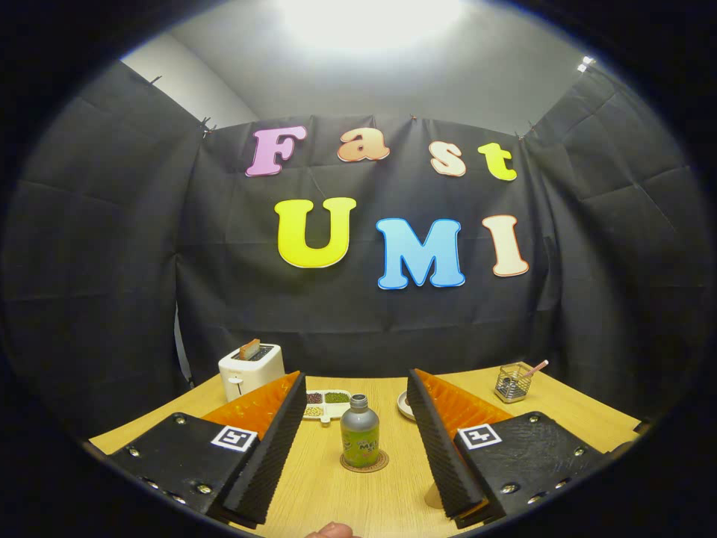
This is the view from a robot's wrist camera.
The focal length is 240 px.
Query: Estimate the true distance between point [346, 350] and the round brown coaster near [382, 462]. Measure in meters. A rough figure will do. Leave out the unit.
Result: 0.53
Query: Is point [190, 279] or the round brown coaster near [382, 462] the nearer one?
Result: round brown coaster near [382, 462]
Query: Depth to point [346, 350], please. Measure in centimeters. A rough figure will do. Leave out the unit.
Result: 82
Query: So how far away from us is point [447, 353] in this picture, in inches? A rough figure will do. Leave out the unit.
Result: 33
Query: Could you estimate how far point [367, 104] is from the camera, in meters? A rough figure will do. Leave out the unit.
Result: 1.25
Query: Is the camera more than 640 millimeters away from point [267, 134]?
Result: yes
